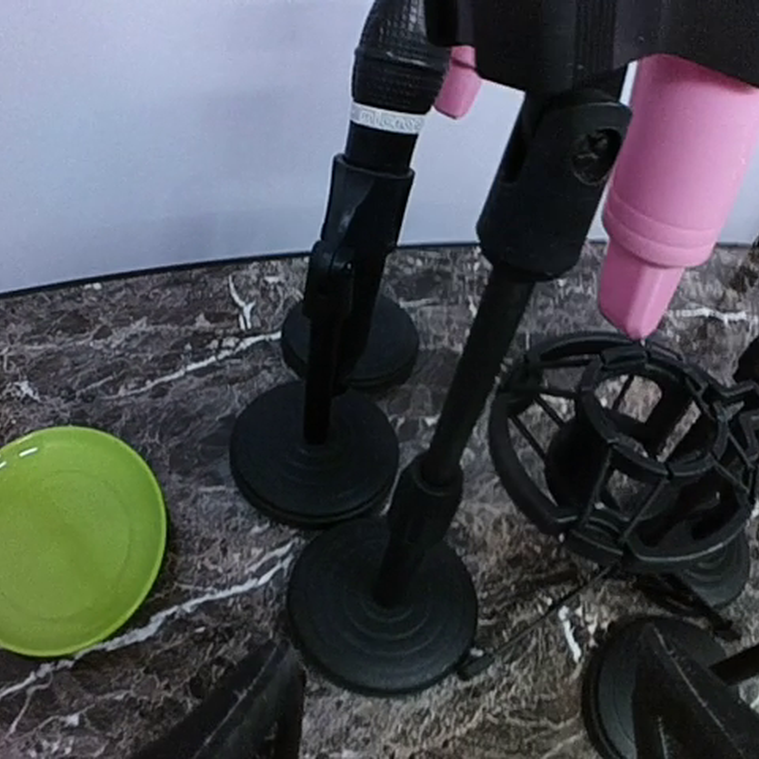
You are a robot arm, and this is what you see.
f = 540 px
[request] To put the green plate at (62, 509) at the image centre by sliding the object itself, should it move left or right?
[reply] Right.
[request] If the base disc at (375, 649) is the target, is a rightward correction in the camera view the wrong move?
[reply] Yes.
